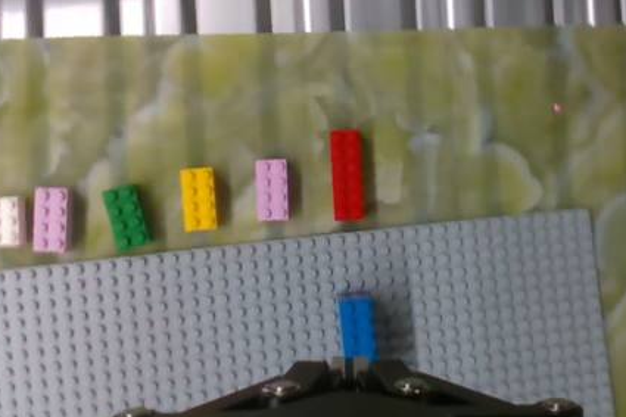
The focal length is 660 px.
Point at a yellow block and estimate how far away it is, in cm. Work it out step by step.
Position in the image: (201, 220)
Endpoints: (196, 170), (201, 230)
Apparent size = sqrt((201 - 196)^2 + (230 - 170)^2) = 60 px
Actual size: about 3.1 cm
Depth = focal length * actual size / apparent size = 660 * 3.1 / 60 = 34.1 cm
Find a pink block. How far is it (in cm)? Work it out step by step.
Position in the image: (270, 168)
Endpoints: (270, 159), (274, 220)
Apparent size = sqrt((274 - 270)^2 + (220 - 159)^2) = 61 px
Actual size: about 3.1 cm
Depth = focal length * actual size / apparent size = 660 * 3.1 / 61 = 33.5 cm
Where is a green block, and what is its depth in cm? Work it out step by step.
Position in the image: (122, 201)
Endpoints: (117, 187), (135, 248)
Apparent size = sqrt((135 - 117)^2 + (248 - 187)^2) = 64 px
Actual size: about 3.2 cm
Depth = focal length * actual size / apparent size = 660 * 3.2 / 64 = 33.0 cm
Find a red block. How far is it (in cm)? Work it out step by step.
Position in the image: (345, 139)
Endpoints: (345, 131), (350, 220)
Apparent size = sqrt((350 - 345)^2 + (220 - 131)^2) = 89 px
Actual size: about 4.6 cm
Depth = focal length * actual size / apparent size = 660 * 4.6 / 89 = 34.1 cm
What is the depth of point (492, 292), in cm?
35.4
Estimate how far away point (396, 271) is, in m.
0.35
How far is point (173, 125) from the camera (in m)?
0.35
